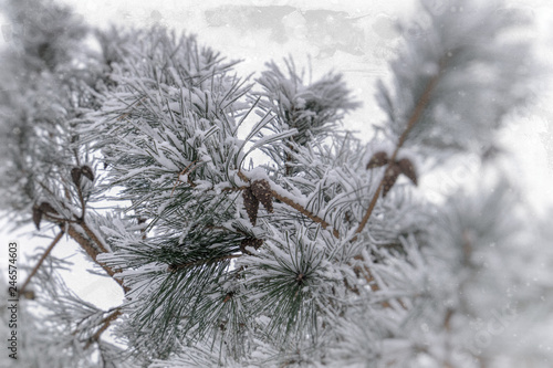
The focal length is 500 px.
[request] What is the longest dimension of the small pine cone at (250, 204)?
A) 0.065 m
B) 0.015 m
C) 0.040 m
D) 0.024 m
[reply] C
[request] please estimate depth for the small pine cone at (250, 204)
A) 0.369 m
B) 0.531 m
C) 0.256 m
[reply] B
